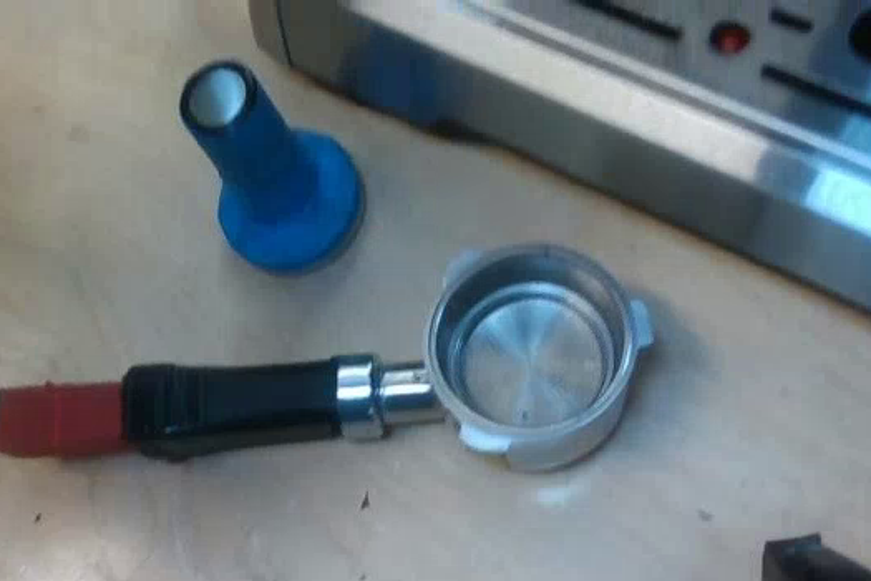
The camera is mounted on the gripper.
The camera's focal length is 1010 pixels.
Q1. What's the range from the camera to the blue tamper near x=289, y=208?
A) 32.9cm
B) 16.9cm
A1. A

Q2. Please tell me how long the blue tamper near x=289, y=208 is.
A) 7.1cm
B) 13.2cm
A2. A

